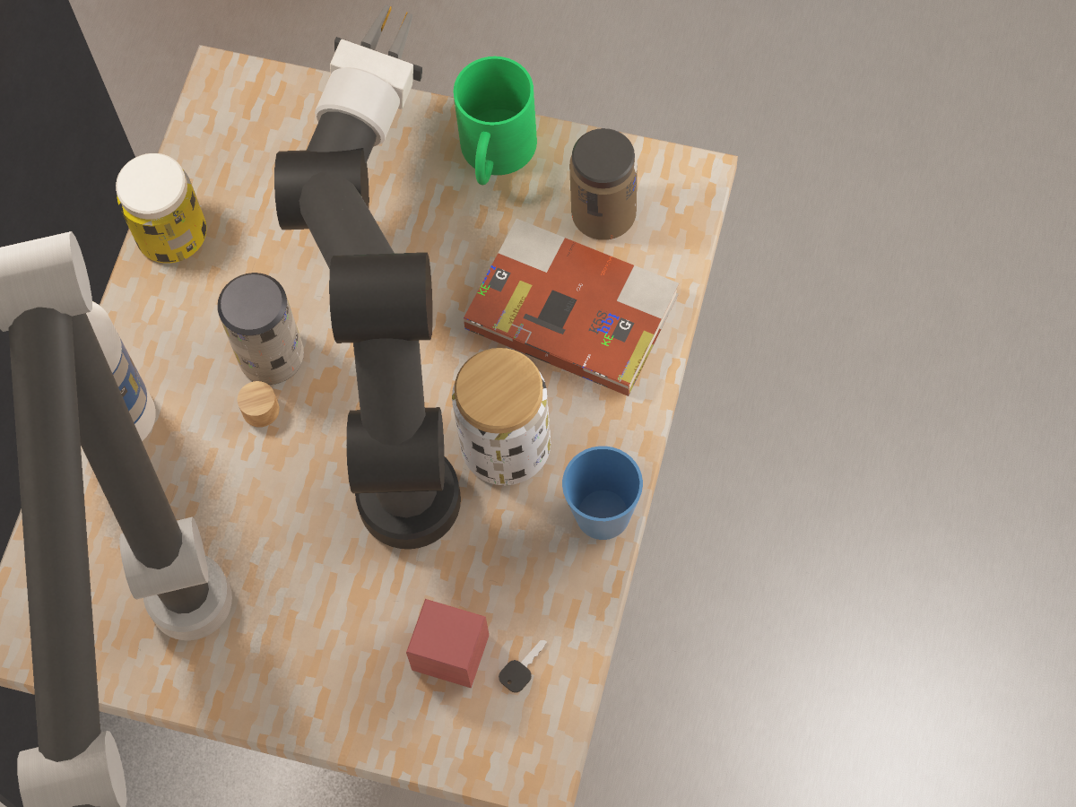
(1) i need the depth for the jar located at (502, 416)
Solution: around 1.83 metres
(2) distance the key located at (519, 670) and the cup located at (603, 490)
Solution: around 0.19 metres
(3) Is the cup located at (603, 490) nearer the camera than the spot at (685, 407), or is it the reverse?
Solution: the cup located at (603, 490)
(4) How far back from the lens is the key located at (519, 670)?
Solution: around 1.88 metres
